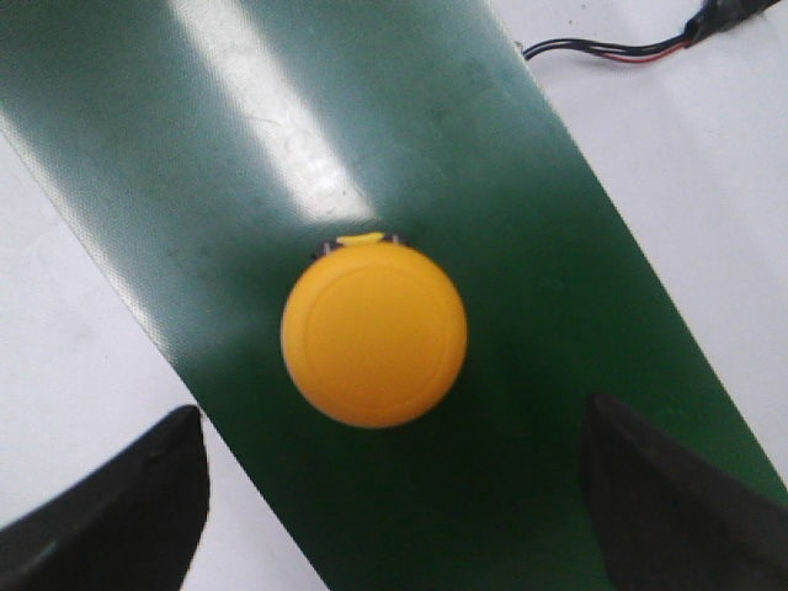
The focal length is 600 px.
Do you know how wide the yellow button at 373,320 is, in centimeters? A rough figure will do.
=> ~4 centimeters
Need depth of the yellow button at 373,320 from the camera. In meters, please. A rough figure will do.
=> ~0.14 meters
